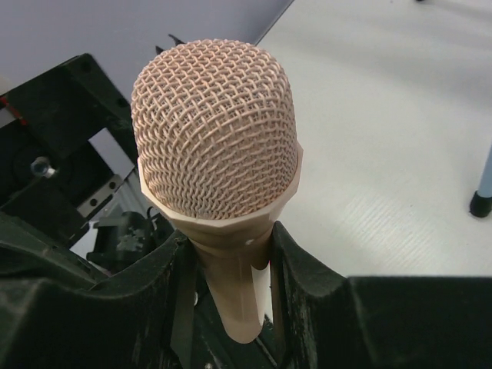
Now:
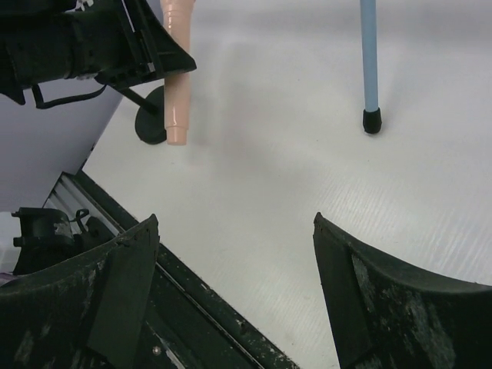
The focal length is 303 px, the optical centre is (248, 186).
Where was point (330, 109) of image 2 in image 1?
[431, 176]
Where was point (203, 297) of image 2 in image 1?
[263, 330]
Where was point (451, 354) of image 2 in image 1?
on the gripper
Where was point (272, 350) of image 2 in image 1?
out of view
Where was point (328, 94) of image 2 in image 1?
[431, 159]
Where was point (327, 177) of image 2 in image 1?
[416, 247]
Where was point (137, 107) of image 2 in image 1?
hidden
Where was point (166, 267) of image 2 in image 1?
hidden
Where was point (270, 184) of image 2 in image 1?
[352, 237]
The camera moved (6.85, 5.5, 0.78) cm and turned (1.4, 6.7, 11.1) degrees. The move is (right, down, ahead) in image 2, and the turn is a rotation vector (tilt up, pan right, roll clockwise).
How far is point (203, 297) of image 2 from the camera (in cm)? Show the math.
Match in image 1: (263, 330)
Lens distortion: small
Corrected for the turn = (263, 330) rotated by (-1.4, -6.7, -11.1) degrees = (256, 336)
Shift in x = 256 - 203 = 53 px
Pixels from centre = 256 - 248 = 8 px
Depth = (focal length * move right - pixels from centre * move ahead) / shift = (303 * 6.85 - 8 * 0.78) / 53 = (2075.55 - 6.24) / 53 = 2069.31 / 53 = 39.0 cm
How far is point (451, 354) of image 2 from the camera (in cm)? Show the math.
Match in image 1: it moves with the camera, so can't triangulate
Depth: about 5.5 cm
